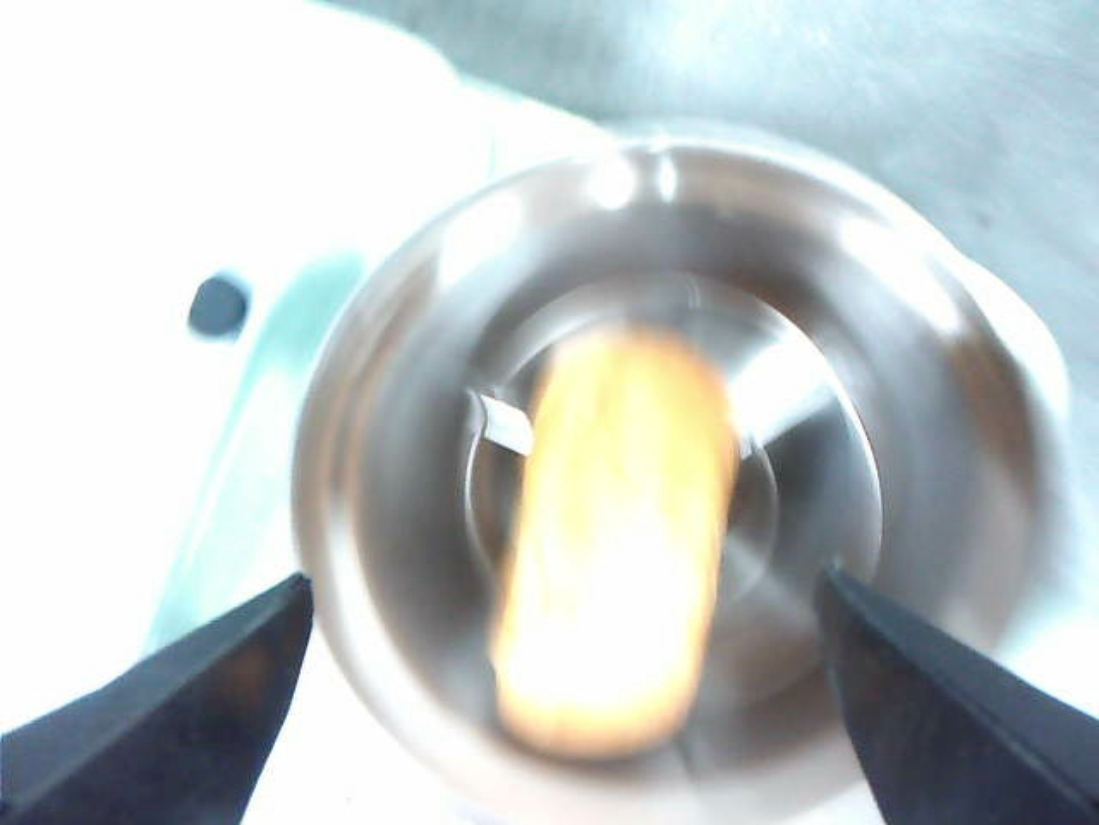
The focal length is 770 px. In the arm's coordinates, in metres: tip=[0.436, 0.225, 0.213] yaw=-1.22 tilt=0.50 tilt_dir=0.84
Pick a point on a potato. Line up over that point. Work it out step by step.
Potato: pixel (615, 533)
Going straight down, the gripper lands at: (616, 562)
Offset right in the image ≈ -0.001 m
Offset up in the image ≈ 0.007 m
Image right, in the arm's axes = (cos(yaw), sin(yaw)) = (cos(-1.22), sin(-1.22)) = (0.344, -0.939)
Image up, in the arm's axes = (-sin(yaw), cos(yaw)) = (0.939, 0.344)
Move = offset right × image right + offset up × image up = -0.001 × (0.344, -0.939) + 0.007 × (0.939, 0.344) = (0.006, 0.003) m
Target = tip + move = (0.436, 0.225) + (0.006, 0.003) = (0.442, 0.228) m
Distance to move = √(0.006² + 0.003²) = 0.007 m
Lined up to begin with (within 0.02 m)? 0.007 < 0.02, so yes
